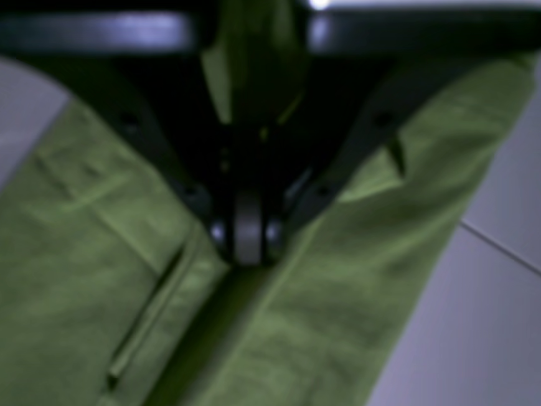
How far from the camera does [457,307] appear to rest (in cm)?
12.8

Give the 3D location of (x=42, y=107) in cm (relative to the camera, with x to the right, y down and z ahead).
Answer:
(-8.7, -3.6, 12.2)

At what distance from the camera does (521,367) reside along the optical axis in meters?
0.13

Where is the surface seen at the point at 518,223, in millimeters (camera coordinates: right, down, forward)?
(93, 8, 130)

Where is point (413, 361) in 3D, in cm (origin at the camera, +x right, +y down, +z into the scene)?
(5.4, 6.0, 12.8)

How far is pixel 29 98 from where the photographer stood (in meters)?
0.12

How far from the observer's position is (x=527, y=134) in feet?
0.43

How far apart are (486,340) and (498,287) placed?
2.0 cm

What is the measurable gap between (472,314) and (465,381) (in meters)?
0.03

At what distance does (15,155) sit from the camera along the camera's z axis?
0.398ft

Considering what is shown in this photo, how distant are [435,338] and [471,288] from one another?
23 millimetres

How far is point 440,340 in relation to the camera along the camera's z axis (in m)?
0.13

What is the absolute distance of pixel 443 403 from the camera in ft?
0.42

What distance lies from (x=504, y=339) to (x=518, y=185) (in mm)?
57

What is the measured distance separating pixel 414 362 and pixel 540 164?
88 mm

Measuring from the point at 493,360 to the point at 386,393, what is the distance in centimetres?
4.1

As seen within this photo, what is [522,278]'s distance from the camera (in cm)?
12.9

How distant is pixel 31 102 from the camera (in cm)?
12.2
